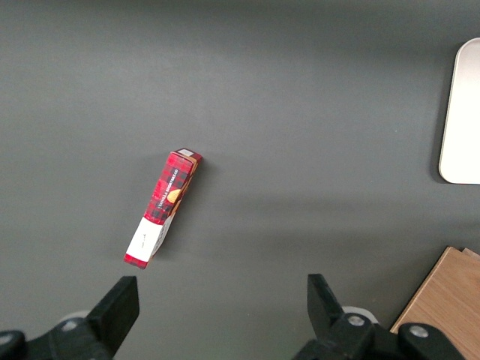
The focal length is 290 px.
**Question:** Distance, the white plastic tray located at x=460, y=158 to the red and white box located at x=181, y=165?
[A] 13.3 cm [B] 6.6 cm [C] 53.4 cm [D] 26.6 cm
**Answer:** [C] 53.4 cm

